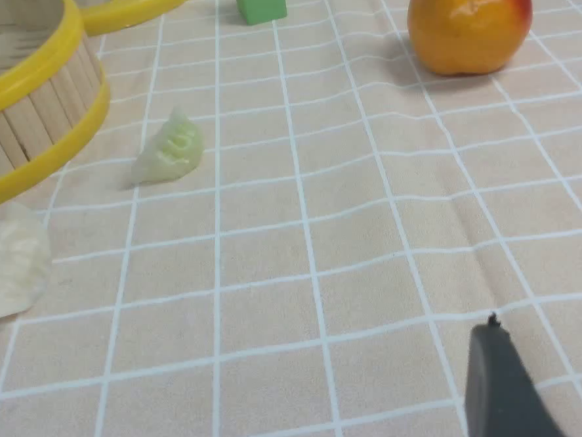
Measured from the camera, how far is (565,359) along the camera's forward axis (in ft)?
0.782

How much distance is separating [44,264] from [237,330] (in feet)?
0.373

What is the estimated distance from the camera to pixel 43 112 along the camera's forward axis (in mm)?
368

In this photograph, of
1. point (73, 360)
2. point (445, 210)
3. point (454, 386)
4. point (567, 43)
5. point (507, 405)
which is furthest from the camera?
point (567, 43)

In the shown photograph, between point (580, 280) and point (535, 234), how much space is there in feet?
0.107

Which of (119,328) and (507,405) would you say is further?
(119,328)

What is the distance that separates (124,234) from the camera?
333mm

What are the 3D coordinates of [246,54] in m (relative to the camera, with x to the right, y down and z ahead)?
(-0.035, -0.128, 0.470)

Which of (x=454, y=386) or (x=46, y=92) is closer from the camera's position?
(x=454, y=386)

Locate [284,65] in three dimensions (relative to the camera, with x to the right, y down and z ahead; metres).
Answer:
(-0.005, -0.115, 0.450)

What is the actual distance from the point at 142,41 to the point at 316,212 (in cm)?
26.9

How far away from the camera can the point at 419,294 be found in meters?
0.273

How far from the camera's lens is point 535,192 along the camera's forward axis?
0.311 meters

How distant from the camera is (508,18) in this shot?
36.0 cm

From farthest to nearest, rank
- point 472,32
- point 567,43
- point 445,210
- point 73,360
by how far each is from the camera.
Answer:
point 567,43 → point 472,32 → point 445,210 → point 73,360

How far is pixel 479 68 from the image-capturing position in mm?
389

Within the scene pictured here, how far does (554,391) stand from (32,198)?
305mm

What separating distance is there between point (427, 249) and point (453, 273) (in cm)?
1.9

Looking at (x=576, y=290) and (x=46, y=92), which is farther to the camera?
(x=46, y=92)

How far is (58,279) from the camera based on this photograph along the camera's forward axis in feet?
1.032

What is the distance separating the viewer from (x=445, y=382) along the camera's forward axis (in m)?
0.238

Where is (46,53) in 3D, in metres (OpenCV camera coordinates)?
(-0.144, -0.097, 0.363)

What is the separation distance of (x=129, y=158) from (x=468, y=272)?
224 mm
